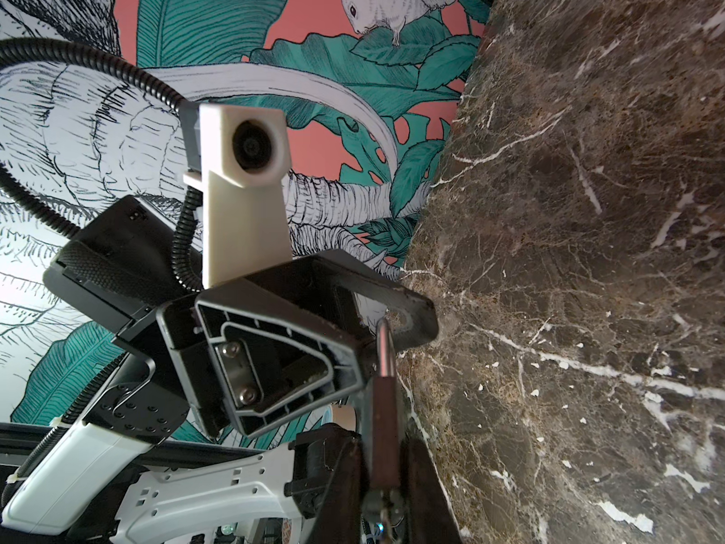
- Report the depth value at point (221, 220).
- Looks like 14.5 centimetres.
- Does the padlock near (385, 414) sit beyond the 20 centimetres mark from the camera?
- No
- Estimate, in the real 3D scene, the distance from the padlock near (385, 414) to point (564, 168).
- About 32.6 centimetres.
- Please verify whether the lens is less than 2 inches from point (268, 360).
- No
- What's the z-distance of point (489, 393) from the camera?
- 31.1 centimetres or so.
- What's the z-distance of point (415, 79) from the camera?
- It's 60.7 centimetres away.
